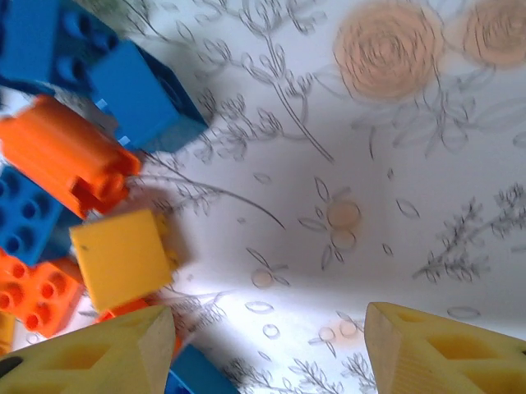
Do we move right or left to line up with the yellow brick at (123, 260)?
left
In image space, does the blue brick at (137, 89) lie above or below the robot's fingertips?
above
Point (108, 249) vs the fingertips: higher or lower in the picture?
higher
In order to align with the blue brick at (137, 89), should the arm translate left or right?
left
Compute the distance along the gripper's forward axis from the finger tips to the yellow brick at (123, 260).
around 2.9 cm
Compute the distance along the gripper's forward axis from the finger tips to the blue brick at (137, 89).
around 4.1 cm
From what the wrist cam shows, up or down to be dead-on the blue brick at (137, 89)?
up
